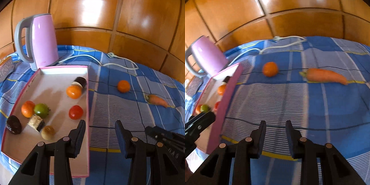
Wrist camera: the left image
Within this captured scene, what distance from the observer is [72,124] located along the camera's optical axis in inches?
6.58

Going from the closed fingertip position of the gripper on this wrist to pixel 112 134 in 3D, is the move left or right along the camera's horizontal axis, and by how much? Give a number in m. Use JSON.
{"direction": "right", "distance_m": 0.030}

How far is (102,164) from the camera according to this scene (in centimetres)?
11.5

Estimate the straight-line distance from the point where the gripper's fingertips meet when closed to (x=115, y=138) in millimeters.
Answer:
65

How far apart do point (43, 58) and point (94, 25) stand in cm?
30.9

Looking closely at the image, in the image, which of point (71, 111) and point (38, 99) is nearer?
point (71, 111)

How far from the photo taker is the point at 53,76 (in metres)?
0.281

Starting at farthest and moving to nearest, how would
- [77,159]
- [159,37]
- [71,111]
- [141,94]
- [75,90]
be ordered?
[159,37]
[141,94]
[75,90]
[71,111]
[77,159]

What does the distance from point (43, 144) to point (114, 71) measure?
1.061 feet

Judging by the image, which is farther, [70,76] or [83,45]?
[83,45]

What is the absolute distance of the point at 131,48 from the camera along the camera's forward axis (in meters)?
0.424

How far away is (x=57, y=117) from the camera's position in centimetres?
17.5

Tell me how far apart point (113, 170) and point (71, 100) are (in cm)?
18.2

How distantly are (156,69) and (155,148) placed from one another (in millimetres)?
614

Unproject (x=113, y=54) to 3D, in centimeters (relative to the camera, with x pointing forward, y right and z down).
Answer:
(45.7, 11.7, -21.9)

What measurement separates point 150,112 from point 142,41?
412 millimetres

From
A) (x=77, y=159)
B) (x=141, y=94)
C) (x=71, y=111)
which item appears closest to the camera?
(x=77, y=159)

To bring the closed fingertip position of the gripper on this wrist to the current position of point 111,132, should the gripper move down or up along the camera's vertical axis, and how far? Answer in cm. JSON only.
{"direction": "down", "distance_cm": 3.8}

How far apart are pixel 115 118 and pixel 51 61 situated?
0.323 metres

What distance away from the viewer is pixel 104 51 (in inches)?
18.32

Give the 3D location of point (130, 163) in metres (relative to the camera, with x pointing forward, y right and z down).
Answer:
(0.113, 0.069, 0.135)

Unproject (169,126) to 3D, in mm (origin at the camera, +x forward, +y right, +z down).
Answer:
(175, 237, 100)

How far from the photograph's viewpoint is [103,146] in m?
0.140

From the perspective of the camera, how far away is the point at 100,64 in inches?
14.84

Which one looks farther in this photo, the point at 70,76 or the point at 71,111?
the point at 70,76

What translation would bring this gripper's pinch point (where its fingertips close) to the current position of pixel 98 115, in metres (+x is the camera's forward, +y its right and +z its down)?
(0.065, 0.003, 0.008)

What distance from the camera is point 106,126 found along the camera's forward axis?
0.566ft
